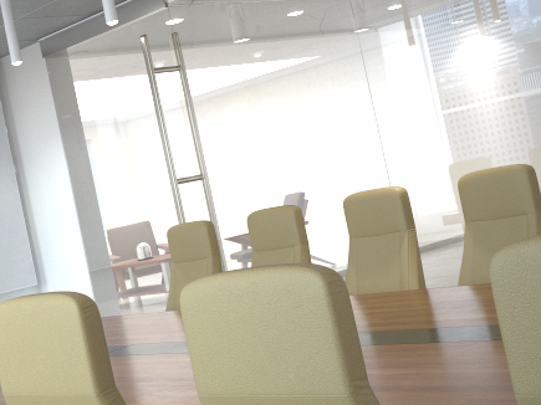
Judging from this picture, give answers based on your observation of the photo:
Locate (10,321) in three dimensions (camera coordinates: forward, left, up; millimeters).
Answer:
(2907, 694, -320)

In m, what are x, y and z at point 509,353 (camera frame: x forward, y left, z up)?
(1.89, -0.39, -0.25)

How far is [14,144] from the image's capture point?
12.0 meters

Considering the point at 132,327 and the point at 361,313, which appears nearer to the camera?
the point at 361,313

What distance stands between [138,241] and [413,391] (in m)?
7.61

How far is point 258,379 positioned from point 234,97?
7.34m

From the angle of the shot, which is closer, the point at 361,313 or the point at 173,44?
the point at 361,313

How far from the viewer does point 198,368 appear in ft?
7.93

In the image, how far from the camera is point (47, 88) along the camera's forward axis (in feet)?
37.3

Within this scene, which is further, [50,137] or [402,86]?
[50,137]

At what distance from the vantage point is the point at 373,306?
17.5ft

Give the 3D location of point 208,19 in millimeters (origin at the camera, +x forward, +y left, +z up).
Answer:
(9586, 540, 1600)

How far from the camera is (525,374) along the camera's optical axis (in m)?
1.87

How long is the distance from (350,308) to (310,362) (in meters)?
0.13

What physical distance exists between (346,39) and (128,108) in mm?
2714

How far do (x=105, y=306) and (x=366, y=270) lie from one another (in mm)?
5275

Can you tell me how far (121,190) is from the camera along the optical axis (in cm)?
1076

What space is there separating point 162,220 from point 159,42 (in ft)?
5.50

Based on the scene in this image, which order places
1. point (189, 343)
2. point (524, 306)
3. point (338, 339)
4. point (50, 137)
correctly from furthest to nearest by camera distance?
point (50, 137) > point (189, 343) > point (338, 339) > point (524, 306)

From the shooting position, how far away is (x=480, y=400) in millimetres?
3024

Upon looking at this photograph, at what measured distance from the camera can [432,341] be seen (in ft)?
13.4

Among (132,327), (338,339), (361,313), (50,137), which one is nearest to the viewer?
(338,339)

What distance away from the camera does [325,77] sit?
28.9 ft
